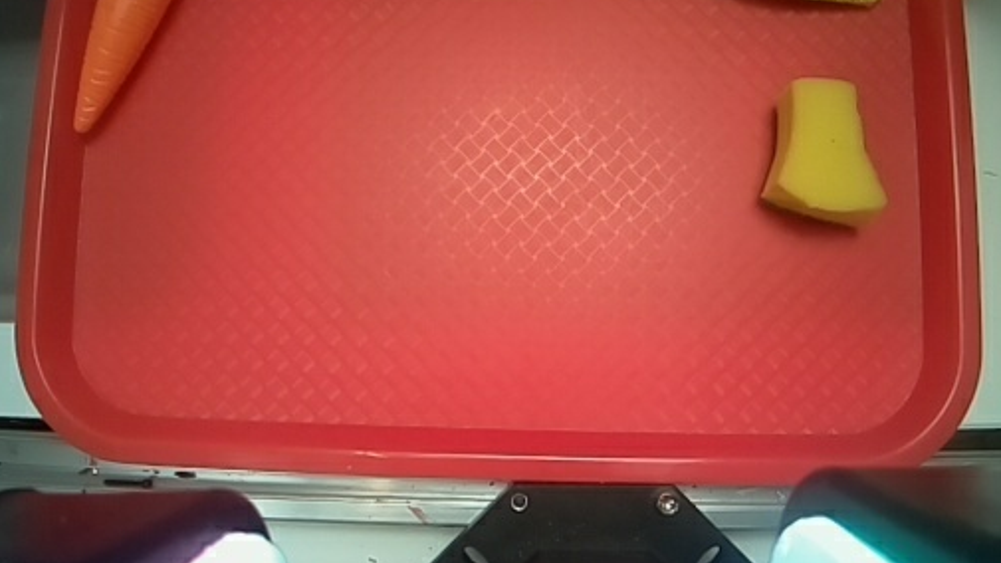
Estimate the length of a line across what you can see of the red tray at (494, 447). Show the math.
True span ~ 42.9 cm
Opposite edges: (32, 148), (970, 148)
Apparent span = 970 - 32 = 938 px
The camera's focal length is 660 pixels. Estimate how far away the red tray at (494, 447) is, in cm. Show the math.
Distance = focal length * true span / apparent span = 660 * 42.9 / 938 = 30.2 cm
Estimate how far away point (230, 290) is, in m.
0.298
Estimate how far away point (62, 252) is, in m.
0.296
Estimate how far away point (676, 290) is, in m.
0.296
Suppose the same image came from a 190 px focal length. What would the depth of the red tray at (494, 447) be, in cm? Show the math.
Distance = focal length * true span / apparent span = 190 * 42.9 / 938 = 8.7 cm
